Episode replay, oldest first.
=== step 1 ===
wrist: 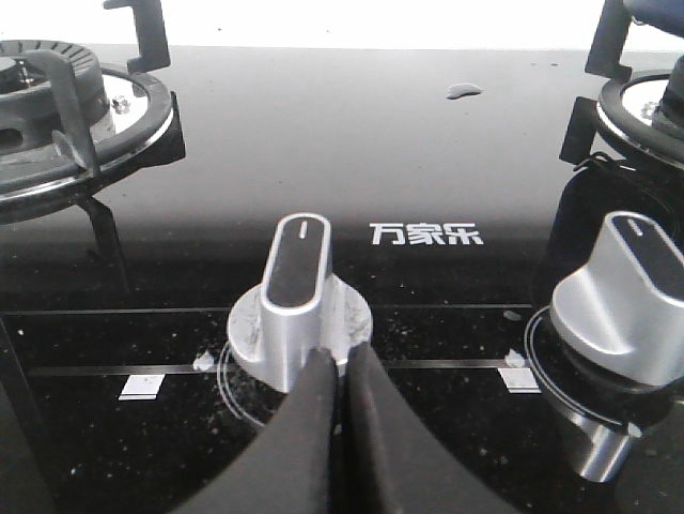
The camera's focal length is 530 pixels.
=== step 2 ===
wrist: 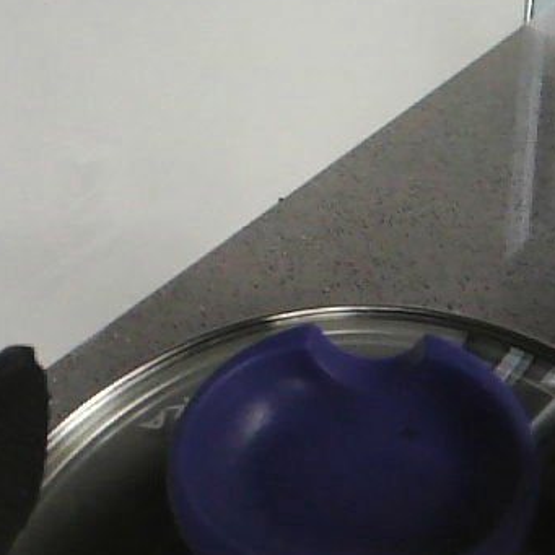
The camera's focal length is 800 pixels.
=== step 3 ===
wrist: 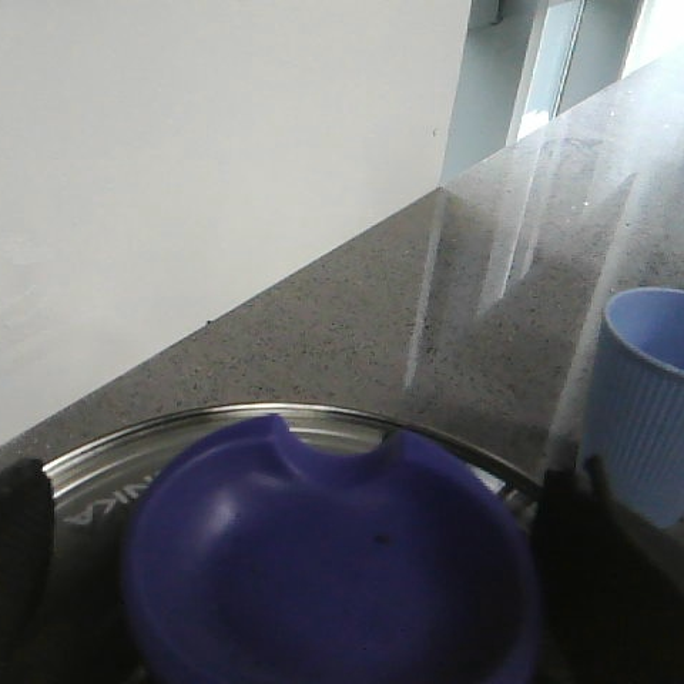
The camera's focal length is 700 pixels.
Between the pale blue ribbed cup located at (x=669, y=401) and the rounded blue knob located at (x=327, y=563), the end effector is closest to the rounded blue knob.
